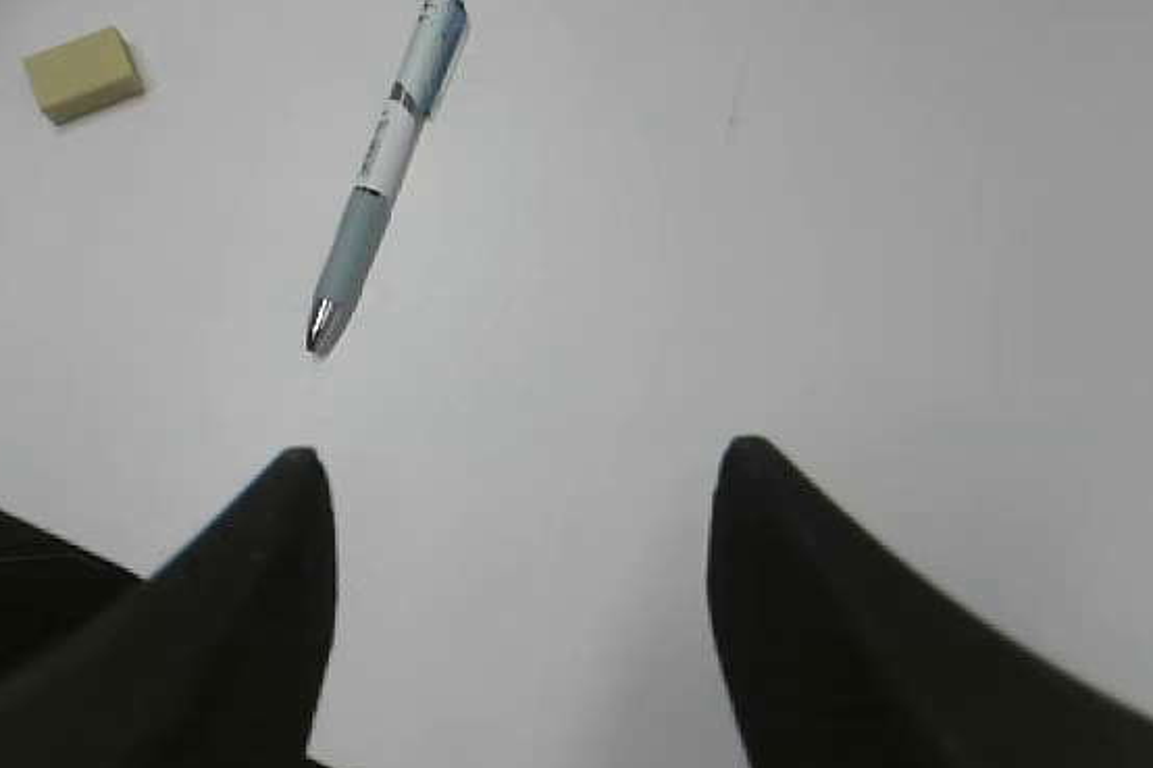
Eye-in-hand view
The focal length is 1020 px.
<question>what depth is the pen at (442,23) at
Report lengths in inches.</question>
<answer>13.6 inches</answer>
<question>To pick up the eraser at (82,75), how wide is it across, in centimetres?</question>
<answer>2.3 centimetres</answer>
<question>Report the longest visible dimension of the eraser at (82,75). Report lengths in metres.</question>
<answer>0.033 metres</answer>
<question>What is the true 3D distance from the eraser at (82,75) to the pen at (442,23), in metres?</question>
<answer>0.117 metres</answer>
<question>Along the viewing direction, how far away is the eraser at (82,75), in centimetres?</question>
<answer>33.2 centimetres</answer>
